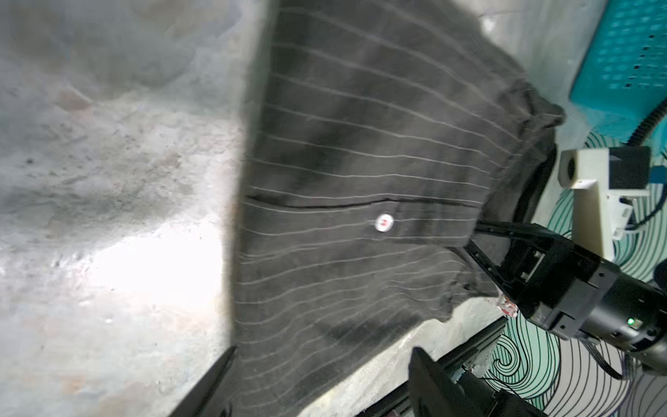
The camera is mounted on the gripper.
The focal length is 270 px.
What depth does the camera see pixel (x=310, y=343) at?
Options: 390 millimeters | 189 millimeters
189 millimeters

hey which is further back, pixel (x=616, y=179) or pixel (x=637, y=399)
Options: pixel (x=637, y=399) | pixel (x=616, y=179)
pixel (x=637, y=399)

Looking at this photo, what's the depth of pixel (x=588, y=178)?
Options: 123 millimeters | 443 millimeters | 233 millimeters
233 millimeters

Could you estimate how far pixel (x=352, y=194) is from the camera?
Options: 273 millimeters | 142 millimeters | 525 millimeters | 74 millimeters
142 millimeters

